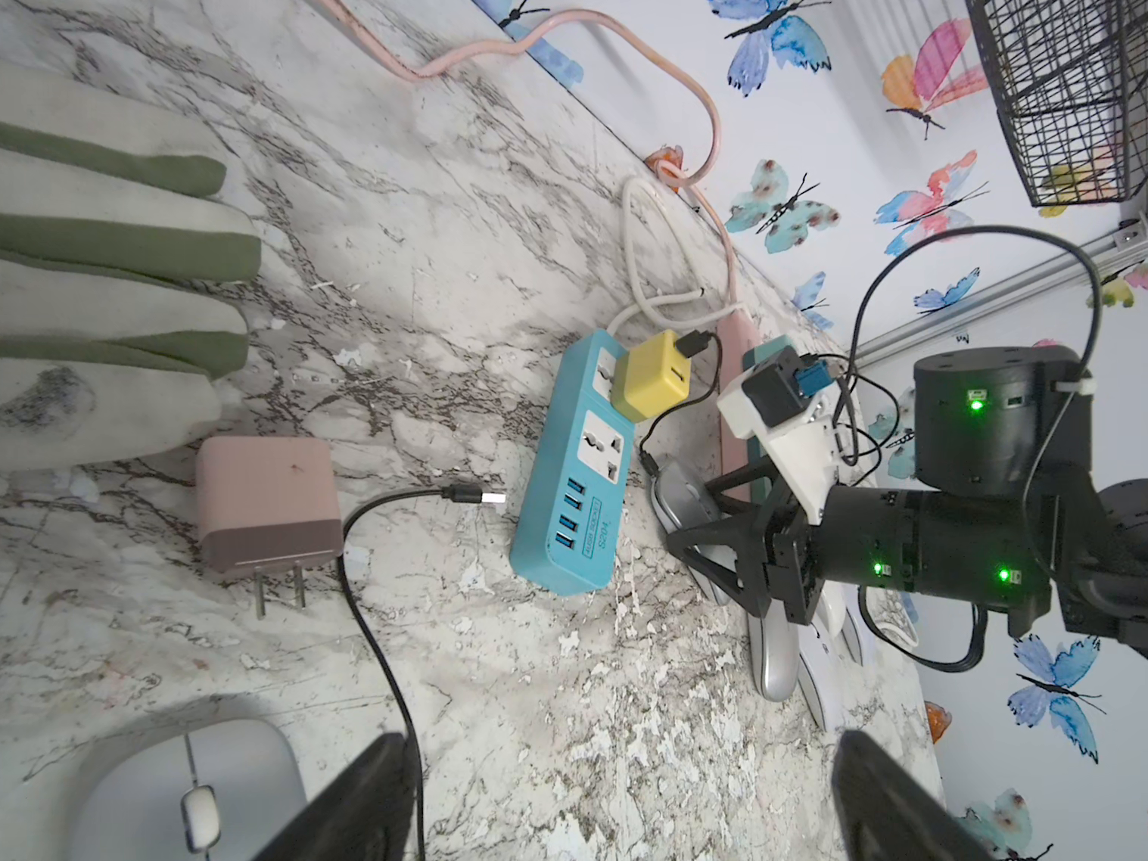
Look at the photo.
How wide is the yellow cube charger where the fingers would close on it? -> 53 mm
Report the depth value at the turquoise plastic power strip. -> 285 mm
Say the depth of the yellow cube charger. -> 302 mm
